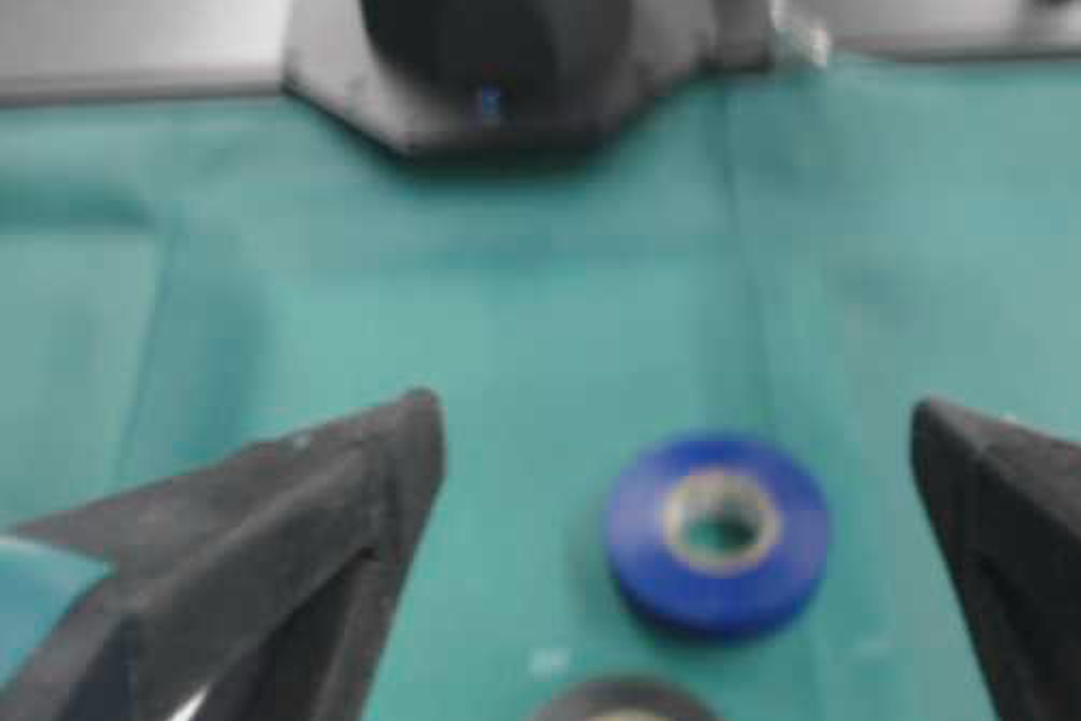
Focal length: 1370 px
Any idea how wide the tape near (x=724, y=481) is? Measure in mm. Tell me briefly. roughly 72 mm
